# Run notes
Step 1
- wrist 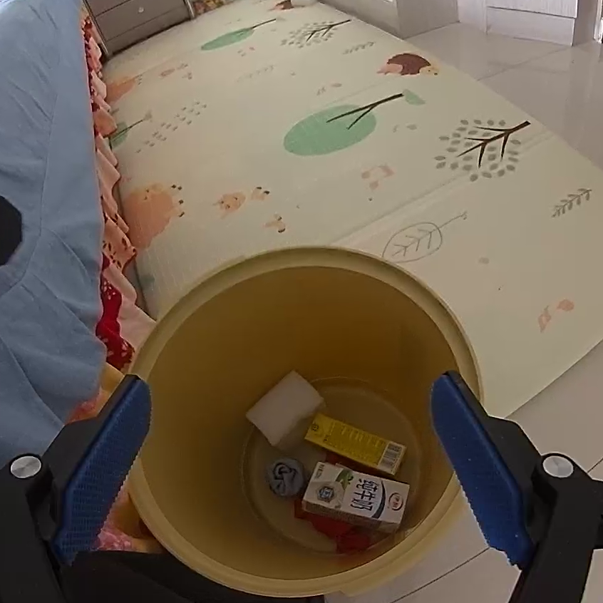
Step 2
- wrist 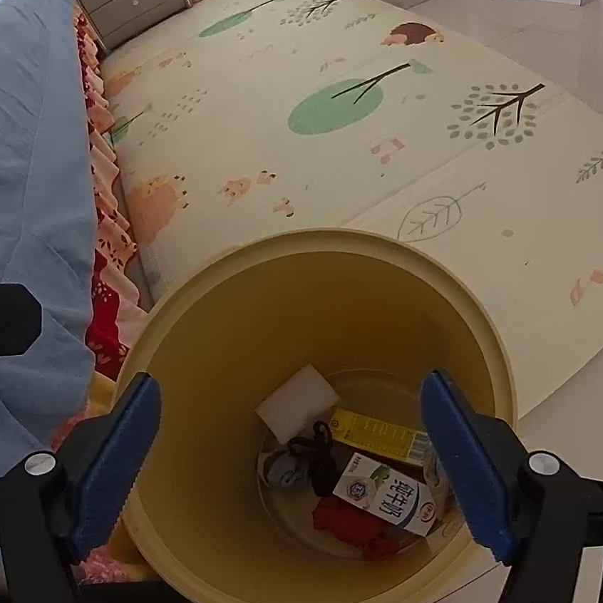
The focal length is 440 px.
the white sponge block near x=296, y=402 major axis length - 3.3 inches
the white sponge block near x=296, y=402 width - 2.1 inches
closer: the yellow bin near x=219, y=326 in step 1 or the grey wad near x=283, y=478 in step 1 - the yellow bin
